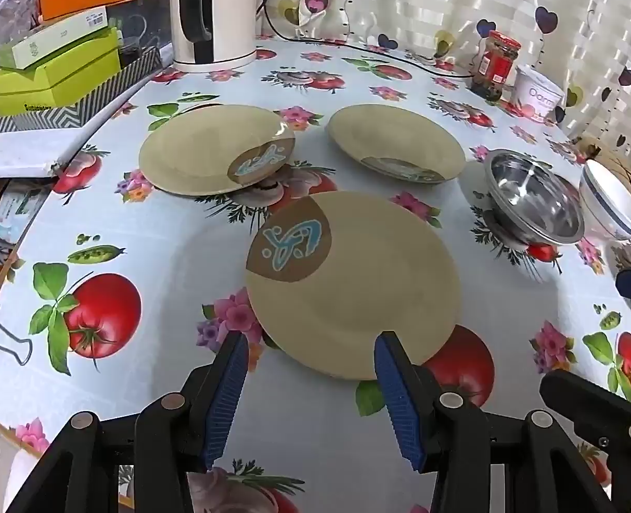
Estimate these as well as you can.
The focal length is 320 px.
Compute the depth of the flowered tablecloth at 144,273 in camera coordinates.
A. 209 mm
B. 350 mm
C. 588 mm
A
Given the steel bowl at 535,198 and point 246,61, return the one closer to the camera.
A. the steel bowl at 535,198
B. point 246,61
A
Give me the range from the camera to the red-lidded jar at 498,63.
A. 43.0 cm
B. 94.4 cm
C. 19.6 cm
A
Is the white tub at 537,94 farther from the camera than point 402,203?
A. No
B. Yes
B
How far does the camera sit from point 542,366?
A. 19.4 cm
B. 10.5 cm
A
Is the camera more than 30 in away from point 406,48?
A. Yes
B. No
B
